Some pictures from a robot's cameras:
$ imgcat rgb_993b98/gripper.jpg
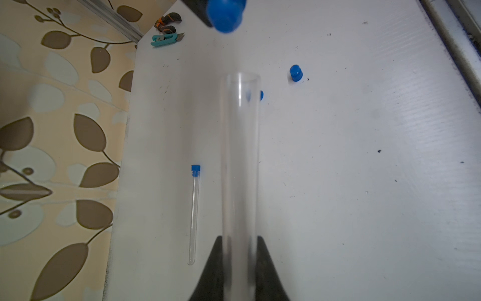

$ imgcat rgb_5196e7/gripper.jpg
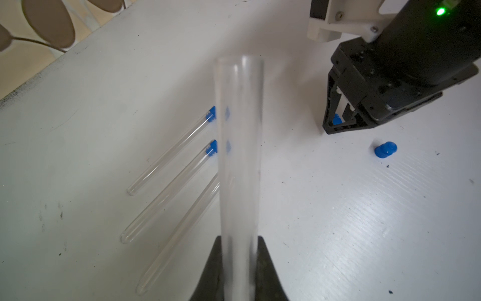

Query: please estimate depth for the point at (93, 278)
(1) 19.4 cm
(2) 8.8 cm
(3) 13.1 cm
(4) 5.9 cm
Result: 1
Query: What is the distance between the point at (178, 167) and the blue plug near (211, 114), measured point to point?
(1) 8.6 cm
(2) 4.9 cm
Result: 1
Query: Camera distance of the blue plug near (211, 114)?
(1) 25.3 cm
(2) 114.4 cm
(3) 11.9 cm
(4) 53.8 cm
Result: 1
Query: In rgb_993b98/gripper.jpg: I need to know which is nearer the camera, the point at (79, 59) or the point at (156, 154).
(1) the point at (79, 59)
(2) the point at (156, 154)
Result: 2
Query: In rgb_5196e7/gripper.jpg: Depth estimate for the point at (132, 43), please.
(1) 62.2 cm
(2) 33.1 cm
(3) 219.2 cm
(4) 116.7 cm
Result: 2
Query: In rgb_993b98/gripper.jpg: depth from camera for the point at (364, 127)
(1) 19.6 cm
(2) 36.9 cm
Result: 1
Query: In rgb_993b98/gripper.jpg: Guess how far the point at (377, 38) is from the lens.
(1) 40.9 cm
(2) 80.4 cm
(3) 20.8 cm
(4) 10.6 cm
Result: 3
